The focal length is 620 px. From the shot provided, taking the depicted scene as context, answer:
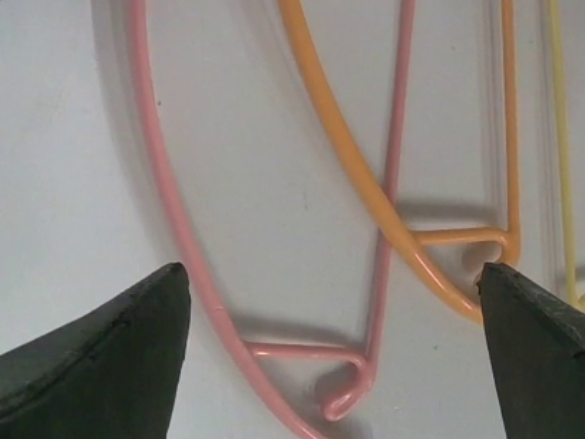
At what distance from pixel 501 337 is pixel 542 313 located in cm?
2.6

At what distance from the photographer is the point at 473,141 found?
273 millimetres

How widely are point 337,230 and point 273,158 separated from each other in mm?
40

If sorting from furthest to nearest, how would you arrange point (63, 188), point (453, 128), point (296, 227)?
point (453, 128) > point (296, 227) > point (63, 188)

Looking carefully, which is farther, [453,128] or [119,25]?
[453,128]

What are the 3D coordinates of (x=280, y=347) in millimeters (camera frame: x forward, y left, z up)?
(248, 4, -51)

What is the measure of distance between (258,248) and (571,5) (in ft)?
0.635

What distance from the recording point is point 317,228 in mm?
252

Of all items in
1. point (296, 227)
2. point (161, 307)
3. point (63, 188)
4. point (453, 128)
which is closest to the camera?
point (161, 307)

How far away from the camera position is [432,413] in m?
0.273

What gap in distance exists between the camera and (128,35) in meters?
0.226

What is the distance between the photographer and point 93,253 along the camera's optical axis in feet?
0.742

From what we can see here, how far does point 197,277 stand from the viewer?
0.236 meters

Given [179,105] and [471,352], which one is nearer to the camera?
[179,105]

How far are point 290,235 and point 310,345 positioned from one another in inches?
1.80

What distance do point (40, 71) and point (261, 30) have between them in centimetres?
8.1

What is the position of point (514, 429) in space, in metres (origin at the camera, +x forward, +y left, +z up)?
(0.119, -0.044, -0.042)

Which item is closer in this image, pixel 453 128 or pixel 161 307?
pixel 161 307

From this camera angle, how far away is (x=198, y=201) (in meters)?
0.237

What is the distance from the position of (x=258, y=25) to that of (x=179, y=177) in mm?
67

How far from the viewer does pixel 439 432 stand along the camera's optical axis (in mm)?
274

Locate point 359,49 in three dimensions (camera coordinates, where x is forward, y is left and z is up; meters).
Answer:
(0.254, -0.028, 0.071)

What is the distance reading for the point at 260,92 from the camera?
0.242 m
